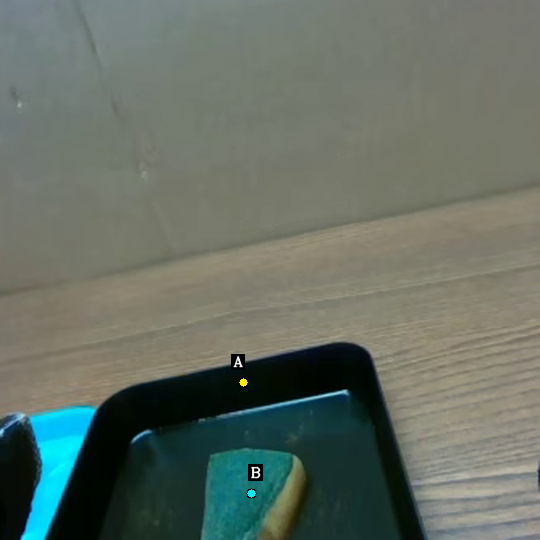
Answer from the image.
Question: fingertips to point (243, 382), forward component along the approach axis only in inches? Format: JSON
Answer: {"answer_in": 8.7}

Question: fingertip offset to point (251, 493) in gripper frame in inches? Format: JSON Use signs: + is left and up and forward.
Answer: {"left_in": 0.8, "up_in": -6.3, "forward_in": 5.0}

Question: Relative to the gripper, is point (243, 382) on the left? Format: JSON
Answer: {"answer": true}

